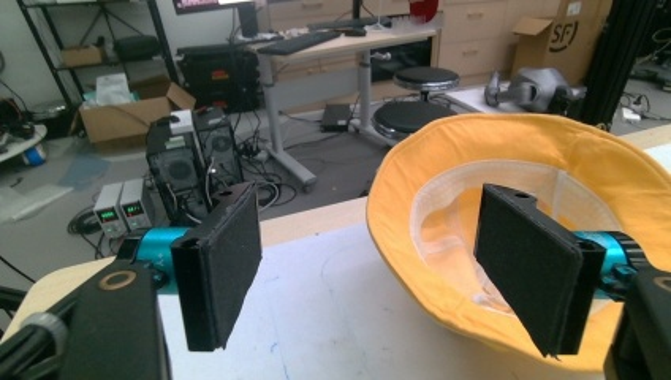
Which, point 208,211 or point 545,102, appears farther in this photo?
point 545,102

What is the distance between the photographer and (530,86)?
7.184 feet

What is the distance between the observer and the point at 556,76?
2194 mm

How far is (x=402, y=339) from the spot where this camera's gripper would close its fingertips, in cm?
18.2

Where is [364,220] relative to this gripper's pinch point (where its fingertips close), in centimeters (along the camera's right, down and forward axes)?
(2.5, 2.9, 29.3)

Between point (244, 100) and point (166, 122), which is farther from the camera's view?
point (244, 100)

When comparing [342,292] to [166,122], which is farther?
[166,122]

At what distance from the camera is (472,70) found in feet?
9.351

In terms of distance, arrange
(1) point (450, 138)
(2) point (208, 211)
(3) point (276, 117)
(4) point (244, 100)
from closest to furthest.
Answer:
(1) point (450, 138) → (2) point (208, 211) → (3) point (276, 117) → (4) point (244, 100)

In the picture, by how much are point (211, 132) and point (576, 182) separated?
4.820 ft

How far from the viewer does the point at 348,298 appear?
0.959ft

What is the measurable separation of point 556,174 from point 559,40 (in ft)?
9.570

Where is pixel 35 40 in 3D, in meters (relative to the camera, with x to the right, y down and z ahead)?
(-2.016, -1.003, 2.293)

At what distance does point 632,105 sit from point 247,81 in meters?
2.756

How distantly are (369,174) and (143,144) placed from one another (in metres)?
1.519

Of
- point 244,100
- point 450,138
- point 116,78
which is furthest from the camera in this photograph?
point 244,100

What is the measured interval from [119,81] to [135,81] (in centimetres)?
17.5

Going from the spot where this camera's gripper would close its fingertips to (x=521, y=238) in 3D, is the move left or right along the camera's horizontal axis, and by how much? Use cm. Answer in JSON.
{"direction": "right", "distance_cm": 3.6}

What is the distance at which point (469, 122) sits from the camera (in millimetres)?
296

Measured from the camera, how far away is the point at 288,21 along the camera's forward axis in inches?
89.59

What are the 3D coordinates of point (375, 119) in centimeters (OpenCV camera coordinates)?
(14.8, -26.0, 127.2)

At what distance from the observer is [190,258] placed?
0.068 m

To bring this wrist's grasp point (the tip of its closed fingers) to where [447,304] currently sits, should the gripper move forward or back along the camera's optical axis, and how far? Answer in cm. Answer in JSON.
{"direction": "forward", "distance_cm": 7.0}

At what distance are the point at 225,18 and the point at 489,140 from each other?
2.872 metres

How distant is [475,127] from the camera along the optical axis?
295 millimetres

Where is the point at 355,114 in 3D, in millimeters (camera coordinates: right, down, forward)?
(137, -528, 2422)

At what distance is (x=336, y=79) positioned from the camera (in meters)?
1.896
